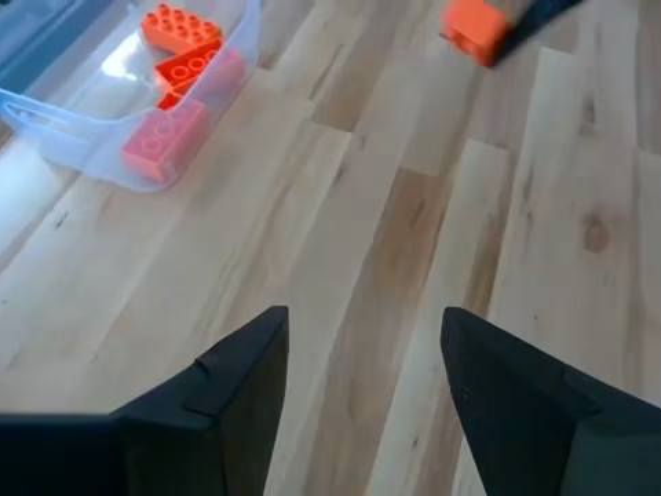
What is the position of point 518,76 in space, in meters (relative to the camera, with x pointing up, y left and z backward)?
(0.153, -0.168, -0.397)

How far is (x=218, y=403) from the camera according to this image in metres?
0.061

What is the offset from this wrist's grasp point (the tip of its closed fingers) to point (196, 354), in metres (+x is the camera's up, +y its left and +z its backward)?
(-0.044, 0.091, -0.156)

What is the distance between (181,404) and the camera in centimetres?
6.1

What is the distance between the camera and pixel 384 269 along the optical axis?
0.978 ft

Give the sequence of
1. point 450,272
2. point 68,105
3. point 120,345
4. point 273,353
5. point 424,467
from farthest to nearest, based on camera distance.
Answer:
point 68,105 → point 450,272 → point 120,345 → point 424,467 → point 273,353

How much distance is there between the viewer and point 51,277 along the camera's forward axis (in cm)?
28.6

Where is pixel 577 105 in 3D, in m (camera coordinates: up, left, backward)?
(0.123, -0.213, -0.381)

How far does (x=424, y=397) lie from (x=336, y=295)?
8.1 centimetres

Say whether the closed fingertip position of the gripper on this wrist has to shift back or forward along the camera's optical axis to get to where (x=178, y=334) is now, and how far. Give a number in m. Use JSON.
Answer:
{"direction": "forward", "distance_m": 0.162}

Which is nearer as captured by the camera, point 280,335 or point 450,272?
point 280,335

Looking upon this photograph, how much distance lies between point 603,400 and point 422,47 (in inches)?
16.03

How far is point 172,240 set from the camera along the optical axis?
0.994ft

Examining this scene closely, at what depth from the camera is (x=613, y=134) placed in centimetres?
36.6

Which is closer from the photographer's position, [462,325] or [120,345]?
[462,325]

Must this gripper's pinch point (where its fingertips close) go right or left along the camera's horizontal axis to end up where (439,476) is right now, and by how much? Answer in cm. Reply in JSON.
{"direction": "right", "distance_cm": 4.9}

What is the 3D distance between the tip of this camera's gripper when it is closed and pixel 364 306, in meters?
0.176

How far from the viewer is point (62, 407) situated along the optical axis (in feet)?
0.813

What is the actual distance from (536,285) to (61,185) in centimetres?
34.1

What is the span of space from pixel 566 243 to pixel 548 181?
5.5cm

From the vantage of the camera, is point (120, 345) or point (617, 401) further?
point (120, 345)

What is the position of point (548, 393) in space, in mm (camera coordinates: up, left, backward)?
(-21, -32, -65)

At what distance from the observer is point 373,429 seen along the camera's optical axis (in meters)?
0.249

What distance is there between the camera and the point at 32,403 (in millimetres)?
248

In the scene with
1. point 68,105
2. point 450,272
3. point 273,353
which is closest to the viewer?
point 273,353

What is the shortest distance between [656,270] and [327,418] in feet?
0.810

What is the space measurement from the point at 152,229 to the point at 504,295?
0.241 m
